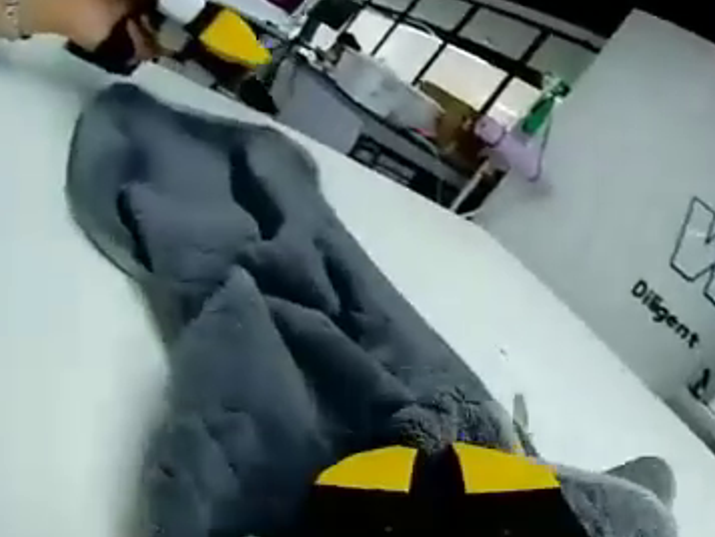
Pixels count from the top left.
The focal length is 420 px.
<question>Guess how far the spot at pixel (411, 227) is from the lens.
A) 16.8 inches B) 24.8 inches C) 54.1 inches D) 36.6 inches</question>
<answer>B) 24.8 inches</answer>
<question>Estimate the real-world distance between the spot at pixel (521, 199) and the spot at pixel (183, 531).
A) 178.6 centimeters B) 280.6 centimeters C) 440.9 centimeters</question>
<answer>B) 280.6 centimeters</answer>
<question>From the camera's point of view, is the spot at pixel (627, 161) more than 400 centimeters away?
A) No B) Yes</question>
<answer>A) No</answer>
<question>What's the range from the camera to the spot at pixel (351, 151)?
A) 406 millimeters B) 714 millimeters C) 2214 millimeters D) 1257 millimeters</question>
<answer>C) 2214 millimeters</answer>
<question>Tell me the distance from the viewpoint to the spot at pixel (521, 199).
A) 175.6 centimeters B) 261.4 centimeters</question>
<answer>B) 261.4 centimeters</answer>
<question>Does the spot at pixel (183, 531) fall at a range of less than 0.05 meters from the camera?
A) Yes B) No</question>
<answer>B) No</answer>
